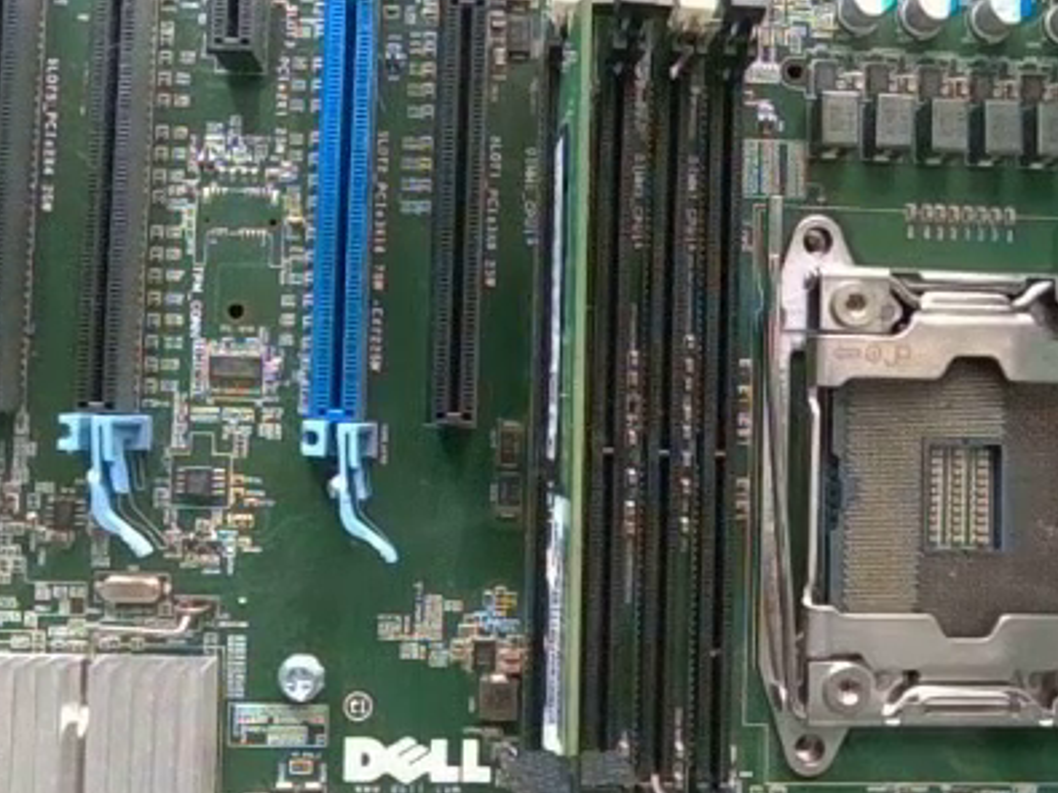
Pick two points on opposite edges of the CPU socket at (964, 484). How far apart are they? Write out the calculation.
True size ≈ 8.4 cm
Opposite edges: (964, 274), (964, 727)
Size in the image = 727 − 274 = 453 px
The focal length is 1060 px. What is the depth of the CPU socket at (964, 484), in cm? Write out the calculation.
Distance = focal length × true size ÷ size in the image = 1060 × 8.4 ÷ 453 = 19.7 cm
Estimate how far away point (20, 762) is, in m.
0.18
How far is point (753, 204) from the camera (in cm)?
19.9
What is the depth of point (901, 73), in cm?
20.1
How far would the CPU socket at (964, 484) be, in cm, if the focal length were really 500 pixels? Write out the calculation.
Distance = focal length × true size ÷ size in the image = 500 × 8.4 ÷ 453 = 9.3 cm
